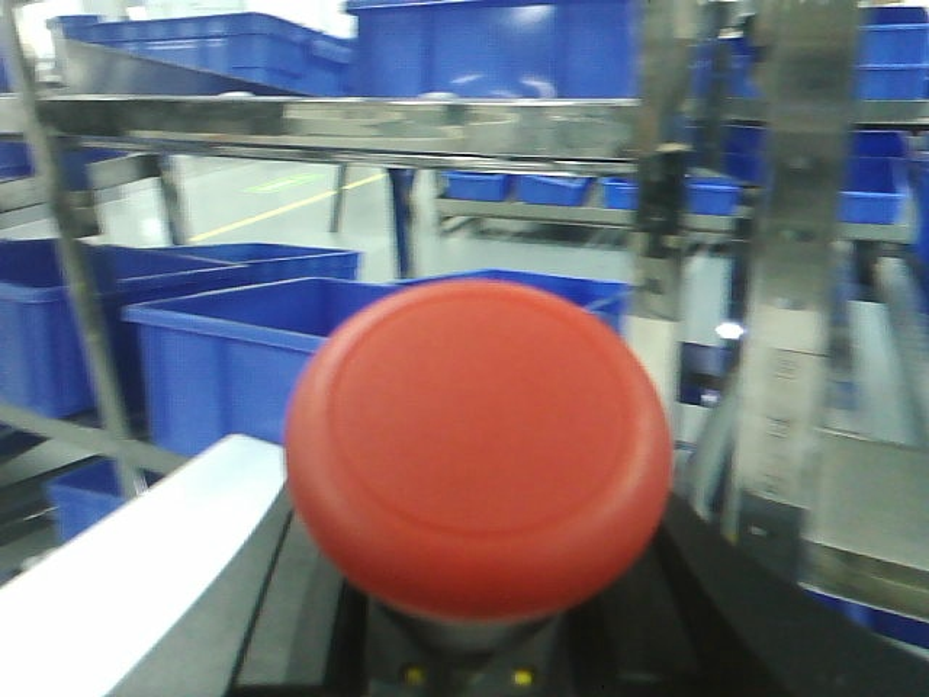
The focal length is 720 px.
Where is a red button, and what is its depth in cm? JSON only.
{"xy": [479, 442], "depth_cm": 7.5}
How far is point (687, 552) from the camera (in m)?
0.086
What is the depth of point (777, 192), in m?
0.489
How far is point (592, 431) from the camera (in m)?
0.076
